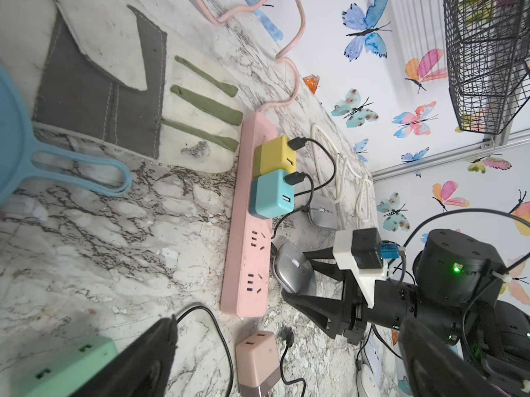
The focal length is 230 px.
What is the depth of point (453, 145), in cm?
79.3
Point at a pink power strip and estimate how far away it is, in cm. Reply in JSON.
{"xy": [245, 287], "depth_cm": 22.2}
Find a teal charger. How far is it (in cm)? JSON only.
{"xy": [272, 192], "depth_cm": 23.0}
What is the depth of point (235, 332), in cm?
23.4
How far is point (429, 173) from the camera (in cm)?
85.9
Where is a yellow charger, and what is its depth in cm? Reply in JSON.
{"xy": [274, 157], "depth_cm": 25.0}
